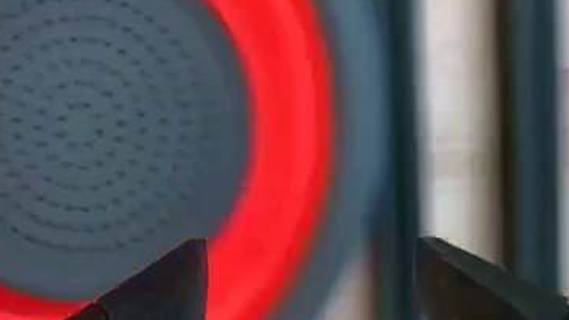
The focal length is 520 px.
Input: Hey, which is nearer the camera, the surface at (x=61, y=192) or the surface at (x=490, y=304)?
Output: surface at (x=490, y=304)
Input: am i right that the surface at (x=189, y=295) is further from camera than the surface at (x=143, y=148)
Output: no
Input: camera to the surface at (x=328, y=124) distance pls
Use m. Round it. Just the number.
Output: 0.19
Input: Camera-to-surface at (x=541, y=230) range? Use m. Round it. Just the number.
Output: 0.19
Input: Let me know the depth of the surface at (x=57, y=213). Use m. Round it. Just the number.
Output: 0.19
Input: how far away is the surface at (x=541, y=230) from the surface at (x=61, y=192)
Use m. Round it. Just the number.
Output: 0.18
